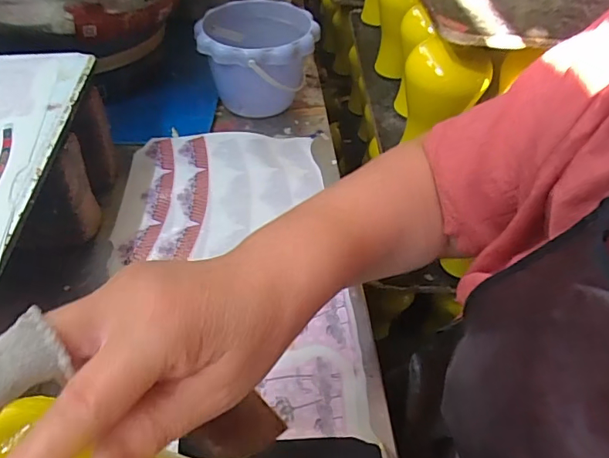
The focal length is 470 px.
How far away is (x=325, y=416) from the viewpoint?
1.260ft

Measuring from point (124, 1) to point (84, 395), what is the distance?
49.1 cm

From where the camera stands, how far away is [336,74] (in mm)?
1450

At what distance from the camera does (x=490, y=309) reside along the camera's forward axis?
11.36 inches

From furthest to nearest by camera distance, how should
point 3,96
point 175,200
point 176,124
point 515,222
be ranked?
1. point 176,124
2. point 175,200
3. point 3,96
4. point 515,222

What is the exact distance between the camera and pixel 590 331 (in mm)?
218

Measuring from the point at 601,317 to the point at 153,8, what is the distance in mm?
551

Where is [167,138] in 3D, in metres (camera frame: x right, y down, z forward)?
(-0.179, -0.118, 0.598)

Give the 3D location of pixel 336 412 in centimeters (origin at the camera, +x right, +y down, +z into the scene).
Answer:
(2.3, 14.5, 38.7)

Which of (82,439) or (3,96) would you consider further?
(3,96)

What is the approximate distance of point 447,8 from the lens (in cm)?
55.7

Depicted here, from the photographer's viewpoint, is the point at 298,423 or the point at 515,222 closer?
the point at 515,222

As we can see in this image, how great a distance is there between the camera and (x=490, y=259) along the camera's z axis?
1.117 feet

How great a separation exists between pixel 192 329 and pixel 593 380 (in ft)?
0.56

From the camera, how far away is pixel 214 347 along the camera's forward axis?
0.641ft

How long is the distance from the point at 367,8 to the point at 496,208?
0.90 m

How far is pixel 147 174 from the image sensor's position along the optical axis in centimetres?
57.1

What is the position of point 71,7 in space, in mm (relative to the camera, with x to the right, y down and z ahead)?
(-250, -237, 476)

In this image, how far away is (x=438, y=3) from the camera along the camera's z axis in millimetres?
568

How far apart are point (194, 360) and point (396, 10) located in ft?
2.73

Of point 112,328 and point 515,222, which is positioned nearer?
point 112,328

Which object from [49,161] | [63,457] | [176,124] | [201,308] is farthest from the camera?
[176,124]

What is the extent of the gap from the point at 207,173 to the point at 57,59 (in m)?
0.20
